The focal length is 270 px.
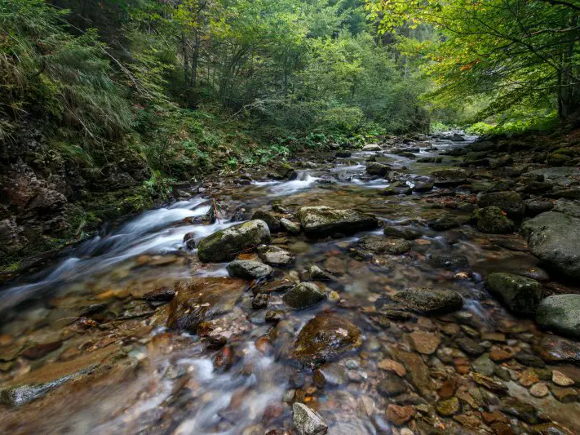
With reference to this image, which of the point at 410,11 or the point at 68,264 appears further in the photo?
the point at 410,11

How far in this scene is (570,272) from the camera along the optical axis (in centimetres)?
255

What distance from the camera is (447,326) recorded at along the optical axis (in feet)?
7.89

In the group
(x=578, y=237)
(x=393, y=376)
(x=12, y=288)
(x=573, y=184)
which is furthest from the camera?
(x=573, y=184)

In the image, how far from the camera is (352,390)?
1.92 m

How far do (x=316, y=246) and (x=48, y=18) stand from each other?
21.4ft

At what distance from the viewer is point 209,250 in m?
3.95

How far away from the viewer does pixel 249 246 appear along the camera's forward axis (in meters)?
4.14

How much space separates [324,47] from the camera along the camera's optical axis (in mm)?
14095

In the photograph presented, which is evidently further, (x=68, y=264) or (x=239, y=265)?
(x=68, y=264)

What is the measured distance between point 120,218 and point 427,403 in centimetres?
618

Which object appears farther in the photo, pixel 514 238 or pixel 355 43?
pixel 355 43

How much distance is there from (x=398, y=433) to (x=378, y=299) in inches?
53.5

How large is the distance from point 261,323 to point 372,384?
3.83ft

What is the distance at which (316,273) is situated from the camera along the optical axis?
3367 millimetres

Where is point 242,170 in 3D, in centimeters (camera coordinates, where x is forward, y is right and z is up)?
(992, -171, 175)

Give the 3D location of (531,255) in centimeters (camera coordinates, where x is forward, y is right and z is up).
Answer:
(322, 309, -48)

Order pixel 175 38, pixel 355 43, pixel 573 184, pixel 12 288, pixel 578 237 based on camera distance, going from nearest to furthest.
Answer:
pixel 578 237 < pixel 12 288 < pixel 573 184 < pixel 175 38 < pixel 355 43

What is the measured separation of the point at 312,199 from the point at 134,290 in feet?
14.8

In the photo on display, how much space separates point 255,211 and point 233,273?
7.98ft

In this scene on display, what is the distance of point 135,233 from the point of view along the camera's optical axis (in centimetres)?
538

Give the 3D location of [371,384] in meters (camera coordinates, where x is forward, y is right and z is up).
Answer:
(1.96, 0.62, -1.25)

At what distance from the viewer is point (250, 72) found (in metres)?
13.0
